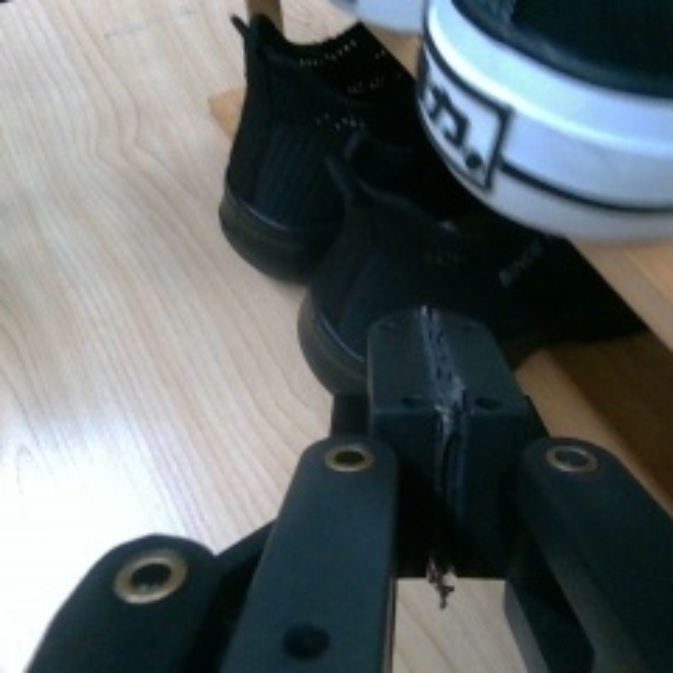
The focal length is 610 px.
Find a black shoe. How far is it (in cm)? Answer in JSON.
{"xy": [295, 110], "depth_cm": 25.1}
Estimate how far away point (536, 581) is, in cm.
7.5
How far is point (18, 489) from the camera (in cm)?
28.3
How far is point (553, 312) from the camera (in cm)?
26.9
